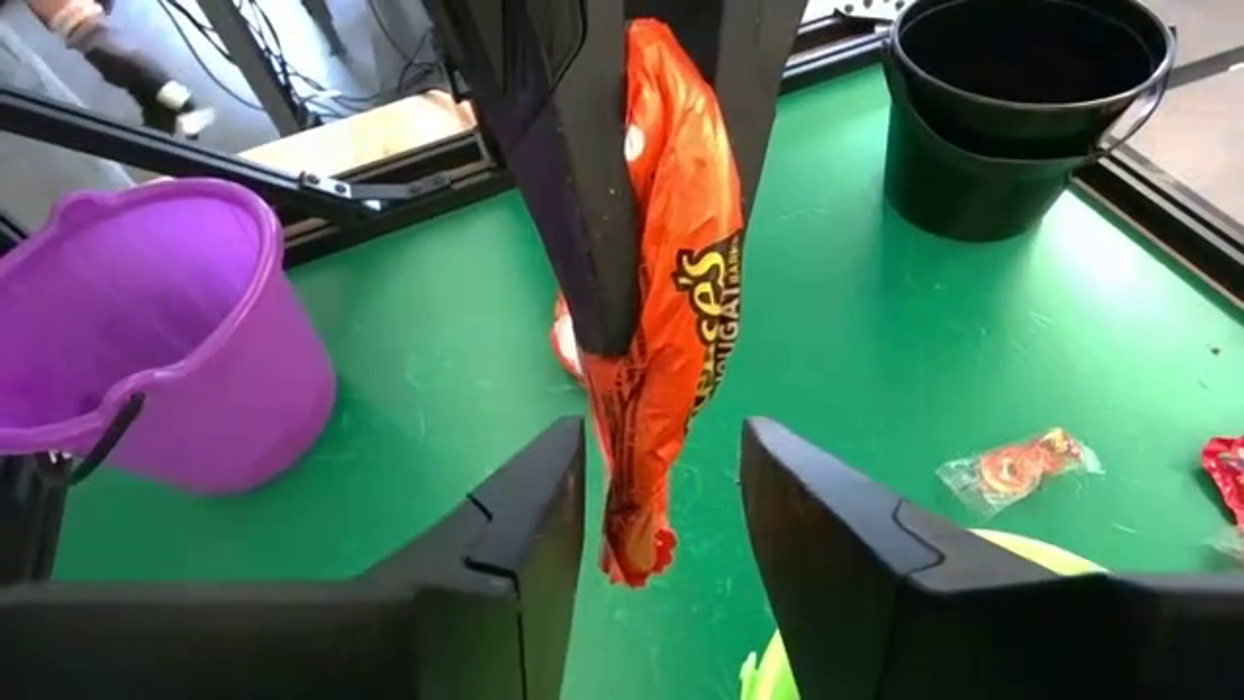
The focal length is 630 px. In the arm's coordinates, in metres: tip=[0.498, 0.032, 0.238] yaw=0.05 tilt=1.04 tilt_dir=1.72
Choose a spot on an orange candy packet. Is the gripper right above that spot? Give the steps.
Orange candy packet: pixel (661, 292)
Spot straight below the gripper: (678, 454)
Offset right in the image ~ 0.001 m
Offset up in the image ~ 0.005 m
Image right, in the arm's axes = (cos(yaw), sin(yaw)) = (cos(0.05), sin(0.05)) = (0.999, 0.050)
Image up, in the arm's axes = (-sin(yaw), cos(yaw)) = (-0.050, 0.999)
Move = offset right * image right + offset up * image up = 0.001 * (0.999, 0.050) + 0.005 * (-0.050, 0.999) = (0.001, 0.005) m
Goal = tip + move = (0.498, 0.032) + (0.001, 0.005) = (0.499, 0.037) m
Length of the move = sqrt(0.001**2 + 0.005**2) = 0.005 m
Lined up (within 0.02 m)? 0.005 < 0.02, so yes
